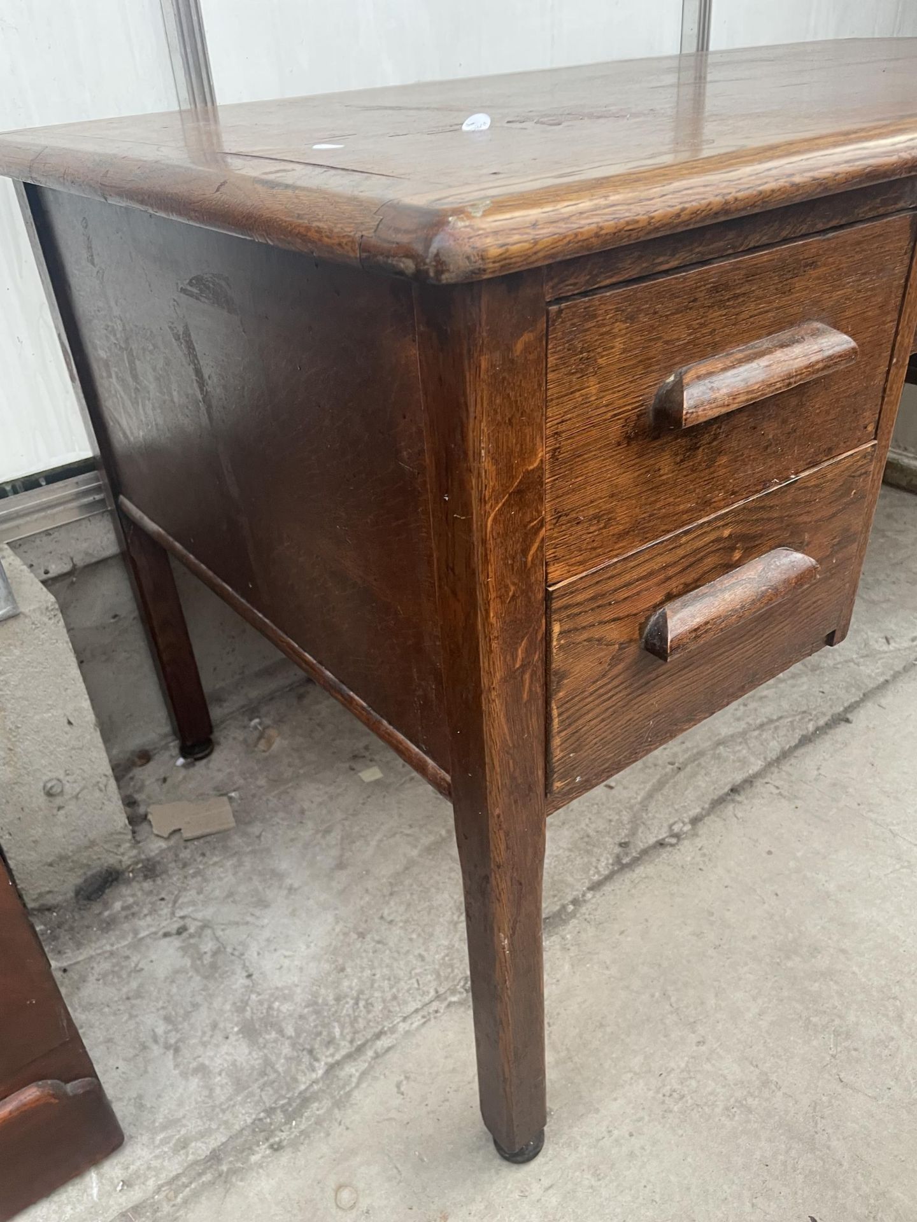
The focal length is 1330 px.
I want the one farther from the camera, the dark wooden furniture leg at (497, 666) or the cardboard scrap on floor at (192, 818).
The cardboard scrap on floor is the farther one.
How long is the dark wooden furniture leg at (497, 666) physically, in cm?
close to 60.5 centimeters
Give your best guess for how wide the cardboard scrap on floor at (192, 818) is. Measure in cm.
It measures about 4.7 centimeters.
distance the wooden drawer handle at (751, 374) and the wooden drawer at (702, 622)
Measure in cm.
Looks like 19.6 centimeters.
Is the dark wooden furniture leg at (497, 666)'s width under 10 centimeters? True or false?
True.
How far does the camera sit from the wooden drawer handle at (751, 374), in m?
The depth is 0.929 meters.
